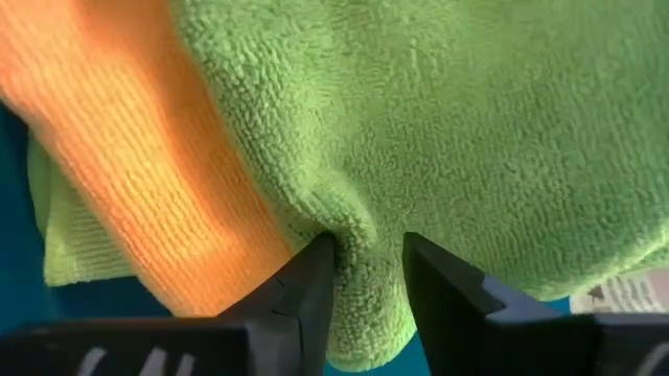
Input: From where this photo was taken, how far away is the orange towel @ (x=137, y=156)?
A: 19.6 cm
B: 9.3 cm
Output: B
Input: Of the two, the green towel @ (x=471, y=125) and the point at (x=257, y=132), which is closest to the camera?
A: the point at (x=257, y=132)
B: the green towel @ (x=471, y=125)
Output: A
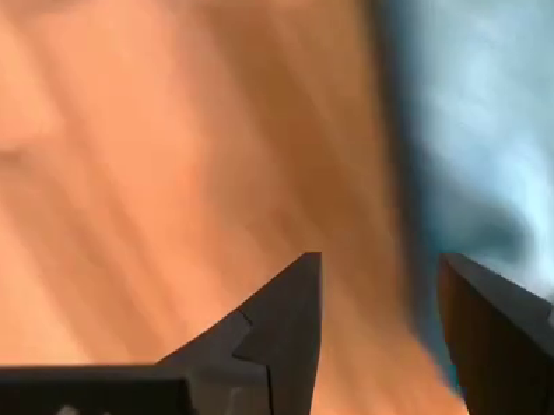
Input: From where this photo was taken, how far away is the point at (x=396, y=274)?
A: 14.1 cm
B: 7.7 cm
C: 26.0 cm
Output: C
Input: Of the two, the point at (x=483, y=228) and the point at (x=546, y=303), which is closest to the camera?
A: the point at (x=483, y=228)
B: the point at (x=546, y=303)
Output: B
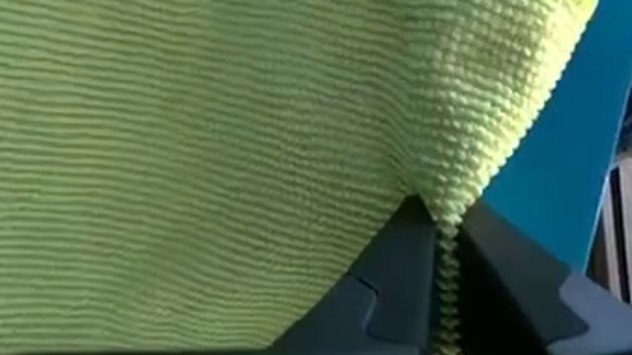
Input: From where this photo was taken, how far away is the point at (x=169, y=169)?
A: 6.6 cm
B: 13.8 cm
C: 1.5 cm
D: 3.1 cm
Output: B
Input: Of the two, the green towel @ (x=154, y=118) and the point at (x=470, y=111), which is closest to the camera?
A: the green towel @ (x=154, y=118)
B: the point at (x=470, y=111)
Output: B
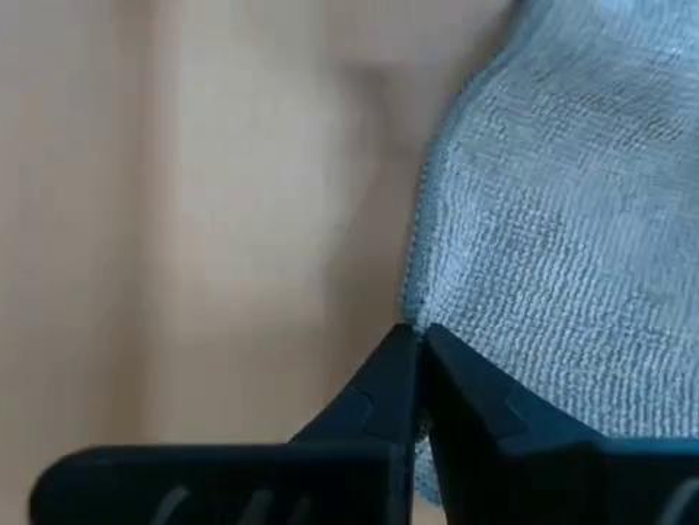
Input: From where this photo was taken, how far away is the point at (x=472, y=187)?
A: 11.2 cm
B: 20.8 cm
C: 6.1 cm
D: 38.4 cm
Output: A
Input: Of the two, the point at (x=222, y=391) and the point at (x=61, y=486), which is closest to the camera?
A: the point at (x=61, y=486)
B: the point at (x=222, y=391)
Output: A
